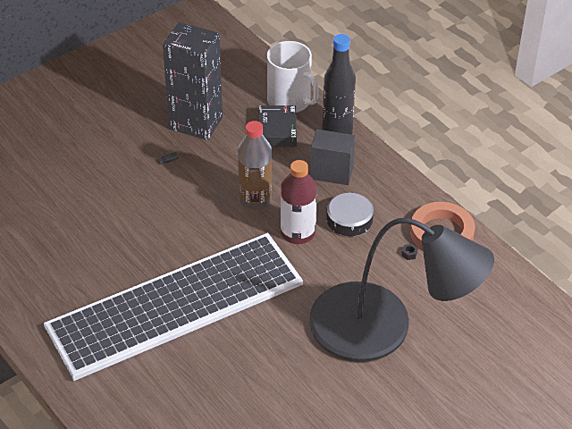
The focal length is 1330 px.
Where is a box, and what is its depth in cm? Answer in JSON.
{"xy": [193, 80], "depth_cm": 248.7}
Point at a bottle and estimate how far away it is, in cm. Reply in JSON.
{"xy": [255, 168], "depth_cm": 238.3}
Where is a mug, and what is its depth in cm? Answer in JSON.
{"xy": [290, 76], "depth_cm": 257.2}
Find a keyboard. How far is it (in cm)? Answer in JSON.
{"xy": [171, 306], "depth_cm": 228.0}
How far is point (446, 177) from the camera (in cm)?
379.6
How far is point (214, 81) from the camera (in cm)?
252.4
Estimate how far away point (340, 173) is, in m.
2.487
